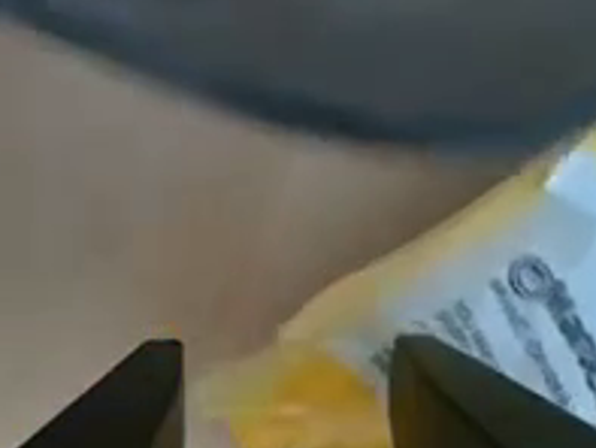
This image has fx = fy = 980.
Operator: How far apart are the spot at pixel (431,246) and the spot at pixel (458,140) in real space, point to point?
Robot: 3.2 cm
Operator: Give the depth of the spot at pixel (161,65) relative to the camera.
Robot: 12.1 cm
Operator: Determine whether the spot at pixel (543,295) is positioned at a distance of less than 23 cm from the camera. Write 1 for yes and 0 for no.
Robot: 1
